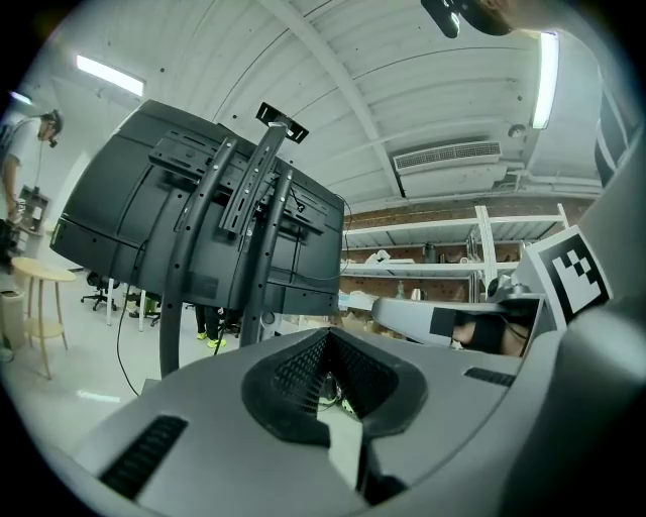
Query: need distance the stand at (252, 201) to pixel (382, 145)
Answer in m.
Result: ~1.71 meters.
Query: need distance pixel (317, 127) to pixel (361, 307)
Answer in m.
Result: ~2.11 meters.
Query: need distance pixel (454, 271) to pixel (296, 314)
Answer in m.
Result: ~1.47 meters.
